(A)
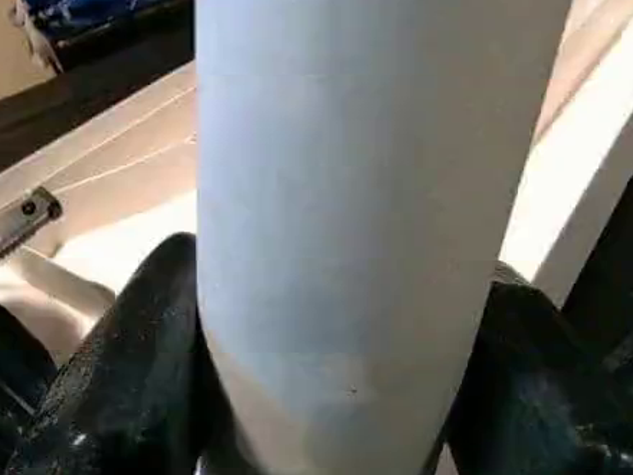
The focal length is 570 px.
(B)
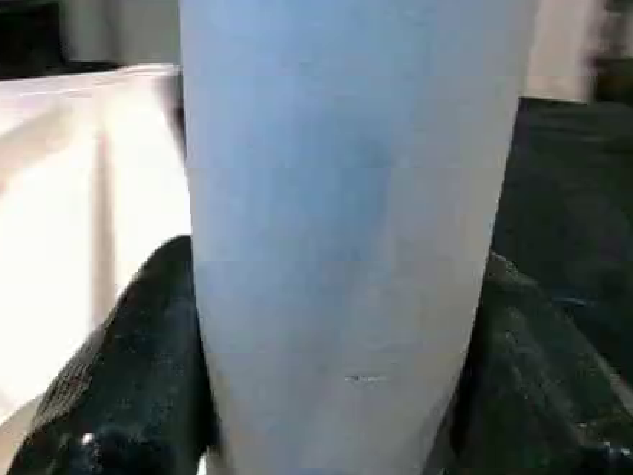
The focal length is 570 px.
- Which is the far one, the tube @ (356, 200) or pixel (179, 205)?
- Pixel (179, 205).
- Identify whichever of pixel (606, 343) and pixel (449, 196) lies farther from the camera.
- Pixel (606, 343).
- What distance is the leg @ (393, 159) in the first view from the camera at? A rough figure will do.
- 2 inches.
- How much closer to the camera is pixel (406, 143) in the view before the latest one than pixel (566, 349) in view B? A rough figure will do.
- 1 inch.
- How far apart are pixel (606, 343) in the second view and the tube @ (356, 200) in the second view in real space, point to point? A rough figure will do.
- 7 inches.
